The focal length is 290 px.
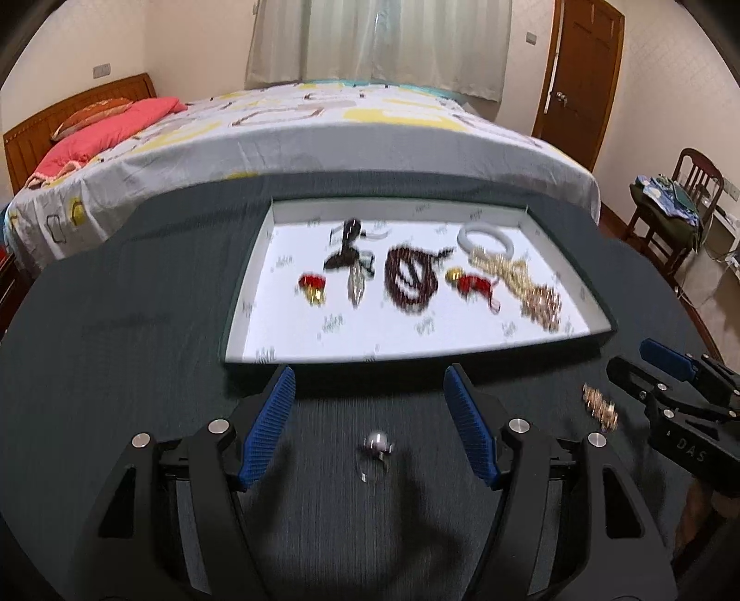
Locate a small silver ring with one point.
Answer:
[377,446]

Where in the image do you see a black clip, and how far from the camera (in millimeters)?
(347, 250), 271 millimeters

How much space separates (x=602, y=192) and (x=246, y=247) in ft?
9.451

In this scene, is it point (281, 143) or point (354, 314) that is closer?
point (354, 314)

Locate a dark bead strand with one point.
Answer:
(412, 280)

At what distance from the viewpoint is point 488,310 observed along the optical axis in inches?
9.27

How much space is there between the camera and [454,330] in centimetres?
21.8

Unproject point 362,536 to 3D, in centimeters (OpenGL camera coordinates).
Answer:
(-0.4, -12.9, -11.5)

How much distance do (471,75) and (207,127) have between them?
1.648m

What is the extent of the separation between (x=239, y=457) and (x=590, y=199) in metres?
0.803

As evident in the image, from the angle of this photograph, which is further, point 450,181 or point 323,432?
point 450,181

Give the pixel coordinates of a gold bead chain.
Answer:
(518, 278)

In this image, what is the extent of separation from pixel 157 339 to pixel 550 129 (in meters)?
2.474

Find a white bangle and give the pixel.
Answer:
(486, 238)

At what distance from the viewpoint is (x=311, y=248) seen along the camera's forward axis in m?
0.279

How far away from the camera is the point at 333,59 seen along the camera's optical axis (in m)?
1.241

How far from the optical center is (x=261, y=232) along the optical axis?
0.261 metres

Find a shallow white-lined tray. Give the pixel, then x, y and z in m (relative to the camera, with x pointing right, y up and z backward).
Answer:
[259, 287], at (-0.097, 0.010, -0.238)

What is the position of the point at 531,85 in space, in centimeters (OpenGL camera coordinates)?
(115.7, 153.4, -136.6)

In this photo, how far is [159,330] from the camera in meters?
0.197

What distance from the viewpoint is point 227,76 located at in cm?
126.5

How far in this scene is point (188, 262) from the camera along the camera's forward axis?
261 mm

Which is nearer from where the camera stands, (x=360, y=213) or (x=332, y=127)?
(x=360, y=213)
